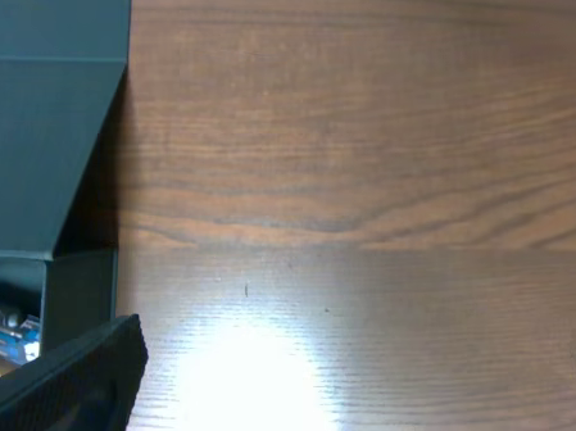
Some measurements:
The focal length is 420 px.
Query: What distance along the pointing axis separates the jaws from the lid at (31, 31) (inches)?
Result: 13.1 inches
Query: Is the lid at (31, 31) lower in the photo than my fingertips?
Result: no
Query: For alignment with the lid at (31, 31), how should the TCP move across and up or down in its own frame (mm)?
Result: left 284 millimeters and up 54 millimeters
